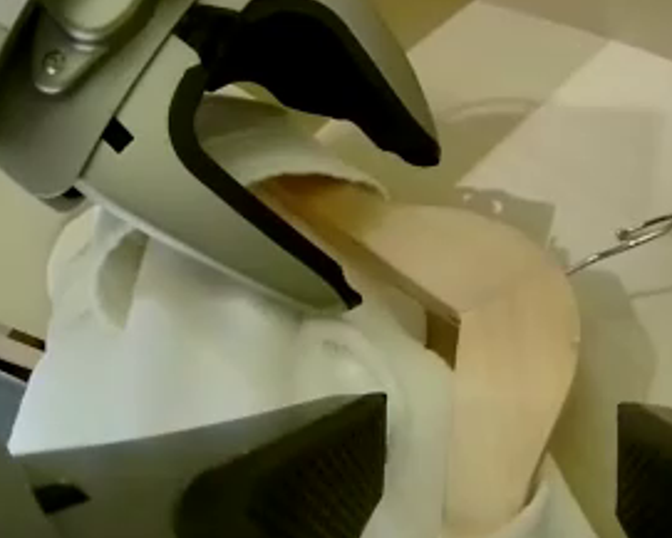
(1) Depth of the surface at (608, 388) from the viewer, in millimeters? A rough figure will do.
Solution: 137
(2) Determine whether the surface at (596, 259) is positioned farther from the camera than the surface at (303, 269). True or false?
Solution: true
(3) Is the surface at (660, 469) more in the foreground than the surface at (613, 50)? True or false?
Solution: true
